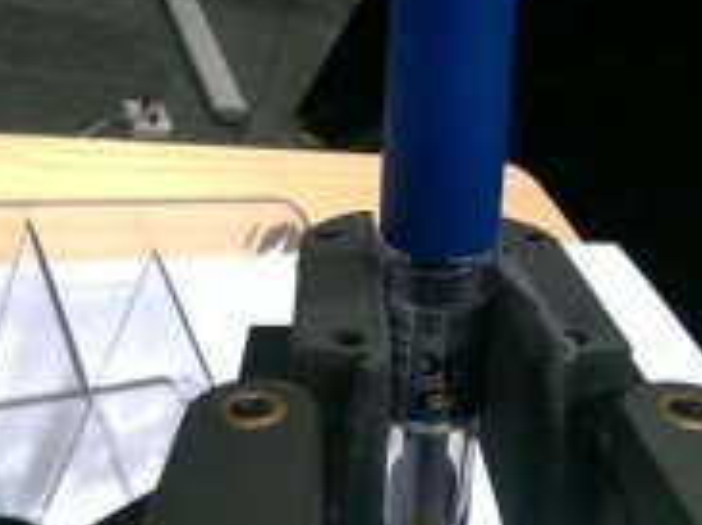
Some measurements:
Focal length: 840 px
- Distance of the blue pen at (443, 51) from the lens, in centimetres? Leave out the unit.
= 8.7
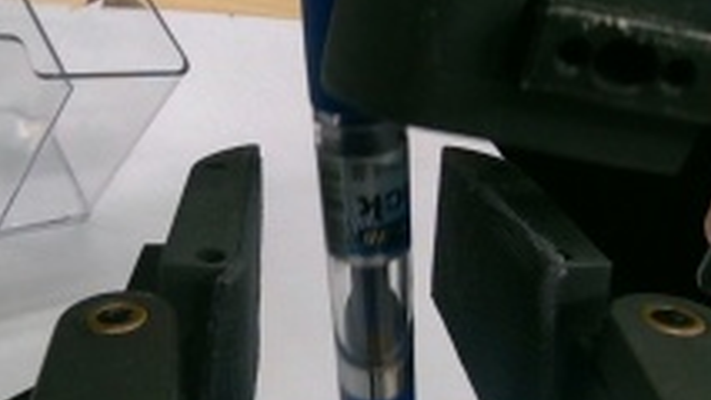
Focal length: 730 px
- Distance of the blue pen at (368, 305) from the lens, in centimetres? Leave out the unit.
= 10.3
